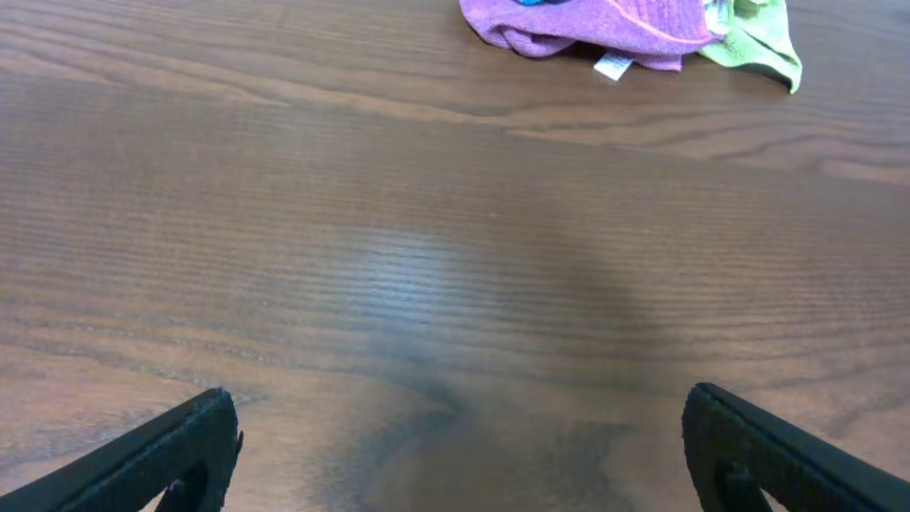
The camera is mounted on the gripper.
<question>How far is the cloth near (656, 29) from where the fingertips are?</question>
<answer>roughly 33.8 cm</answer>
